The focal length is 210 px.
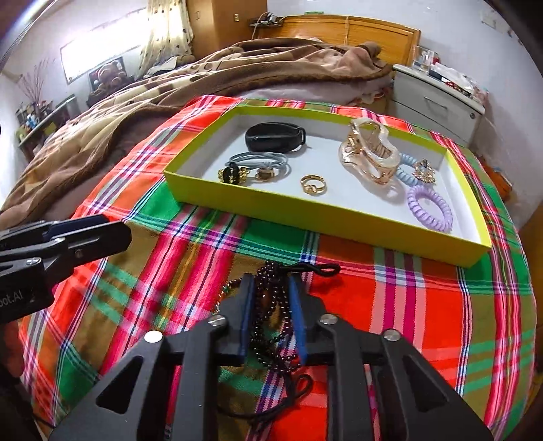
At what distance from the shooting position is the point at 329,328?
2.79 inches

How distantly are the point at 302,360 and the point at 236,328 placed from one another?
0.028m

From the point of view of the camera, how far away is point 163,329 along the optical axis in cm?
11.0

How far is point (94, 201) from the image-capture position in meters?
0.186

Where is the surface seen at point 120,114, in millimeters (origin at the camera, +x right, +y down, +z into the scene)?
(-525, -400, 512)

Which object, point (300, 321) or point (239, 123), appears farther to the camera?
point (239, 123)

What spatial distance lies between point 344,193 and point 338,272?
0.245 feet

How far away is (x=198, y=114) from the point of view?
29.3 centimetres

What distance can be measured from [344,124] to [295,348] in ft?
0.755

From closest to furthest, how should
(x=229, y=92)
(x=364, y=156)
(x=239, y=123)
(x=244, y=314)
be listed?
(x=244, y=314)
(x=364, y=156)
(x=239, y=123)
(x=229, y=92)

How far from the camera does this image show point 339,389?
4.4 centimetres

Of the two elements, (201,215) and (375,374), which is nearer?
(375,374)

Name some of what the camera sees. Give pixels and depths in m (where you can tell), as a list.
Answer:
- black wristband (275, 136): 0.198 m
- lilac coil tie (429, 207)
- dark beaded necklace (268, 299)
- brown blanket (210, 78): 0.429 m
- gold ring (313, 185)
- shallow yellow-green box (305, 212): 0.133 m

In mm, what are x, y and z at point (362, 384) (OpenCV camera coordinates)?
(27, 46, 44)

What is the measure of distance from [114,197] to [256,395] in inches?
9.15

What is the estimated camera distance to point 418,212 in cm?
14.9

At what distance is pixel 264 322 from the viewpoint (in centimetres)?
11.2

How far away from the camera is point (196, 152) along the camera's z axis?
0.628ft
